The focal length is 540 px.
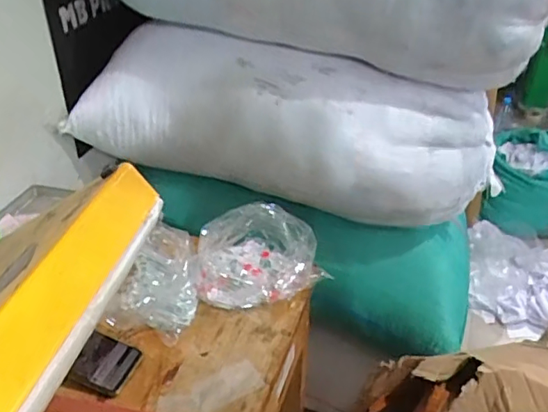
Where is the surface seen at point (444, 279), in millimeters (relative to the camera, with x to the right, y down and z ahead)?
(362, 156, 1149)

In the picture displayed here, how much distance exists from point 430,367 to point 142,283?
567 mm

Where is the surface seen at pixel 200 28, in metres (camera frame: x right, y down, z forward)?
(-0.152, -0.369, 1.123)

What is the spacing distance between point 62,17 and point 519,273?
1560 mm

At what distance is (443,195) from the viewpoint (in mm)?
1058

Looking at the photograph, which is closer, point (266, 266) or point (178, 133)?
point (266, 266)

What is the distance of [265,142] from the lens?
3.514ft

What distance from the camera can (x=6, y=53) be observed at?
1.047 meters

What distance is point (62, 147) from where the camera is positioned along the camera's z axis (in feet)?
3.832

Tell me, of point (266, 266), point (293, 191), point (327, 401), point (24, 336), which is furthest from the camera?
point (327, 401)

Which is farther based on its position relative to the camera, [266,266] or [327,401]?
[327,401]

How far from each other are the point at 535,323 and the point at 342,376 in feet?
2.509

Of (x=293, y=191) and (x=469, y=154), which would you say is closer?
(x=469, y=154)

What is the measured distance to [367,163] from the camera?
1.029 m

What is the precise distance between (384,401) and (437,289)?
0.260 meters

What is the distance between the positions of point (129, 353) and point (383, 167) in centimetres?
56.8

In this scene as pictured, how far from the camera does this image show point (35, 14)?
1047 millimetres

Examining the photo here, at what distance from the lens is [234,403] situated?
69.5 centimetres

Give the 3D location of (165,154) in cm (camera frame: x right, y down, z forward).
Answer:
(-25.0, -11.8, 124.8)

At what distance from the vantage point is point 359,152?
3.364 feet

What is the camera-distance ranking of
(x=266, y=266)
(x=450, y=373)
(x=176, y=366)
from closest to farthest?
(x=176, y=366), (x=266, y=266), (x=450, y=373)

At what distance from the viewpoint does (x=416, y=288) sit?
3.822 feet

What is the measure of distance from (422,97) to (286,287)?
0.471 m
